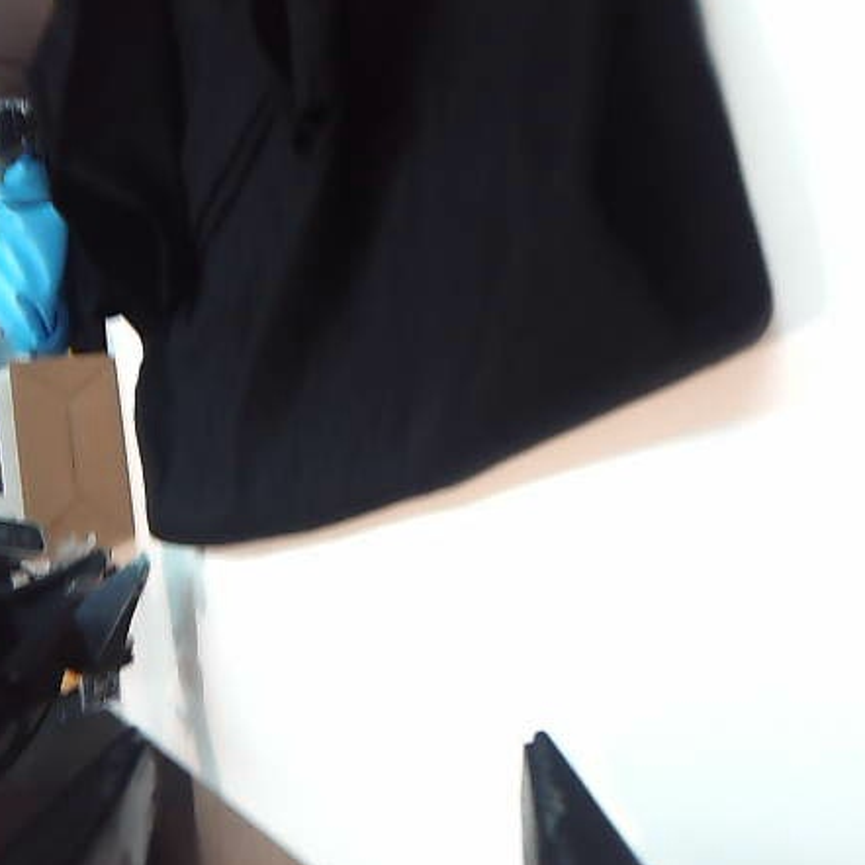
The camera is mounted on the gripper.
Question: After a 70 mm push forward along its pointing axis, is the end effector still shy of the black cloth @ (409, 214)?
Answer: yes

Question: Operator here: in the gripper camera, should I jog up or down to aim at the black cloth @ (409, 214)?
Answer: up

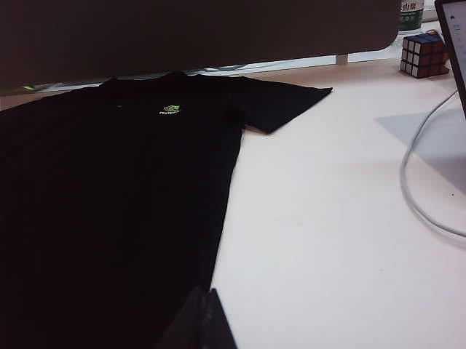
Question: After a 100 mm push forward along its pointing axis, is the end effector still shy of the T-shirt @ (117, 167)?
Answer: yes

